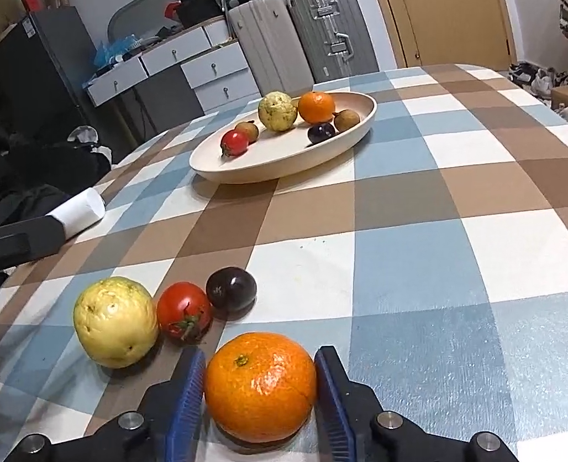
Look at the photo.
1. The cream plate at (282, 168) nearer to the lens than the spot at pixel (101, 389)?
Nope
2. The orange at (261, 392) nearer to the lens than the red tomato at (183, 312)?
Yep
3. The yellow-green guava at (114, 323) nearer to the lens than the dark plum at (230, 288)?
Yep
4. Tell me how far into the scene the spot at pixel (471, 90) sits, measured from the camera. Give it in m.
Looks like 0.393 meters.
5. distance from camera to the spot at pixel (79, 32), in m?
Maybe 2.041 meters.
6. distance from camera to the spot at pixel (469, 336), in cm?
Its depth is about 13.0 centimeters.
